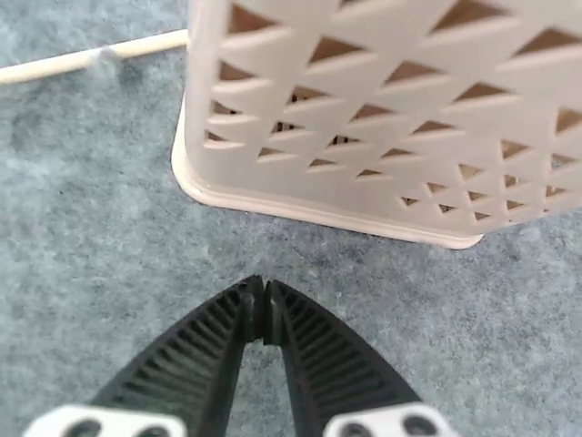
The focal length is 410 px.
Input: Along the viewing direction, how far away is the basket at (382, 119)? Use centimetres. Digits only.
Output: 9.6
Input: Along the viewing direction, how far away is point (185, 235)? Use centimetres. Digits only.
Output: 15.2
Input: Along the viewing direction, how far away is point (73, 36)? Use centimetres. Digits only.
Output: 16.0
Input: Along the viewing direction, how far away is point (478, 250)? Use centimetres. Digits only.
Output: 18.5
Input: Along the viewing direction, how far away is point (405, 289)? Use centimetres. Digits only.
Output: 17.1
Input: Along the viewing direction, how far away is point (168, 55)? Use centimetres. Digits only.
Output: 16.9
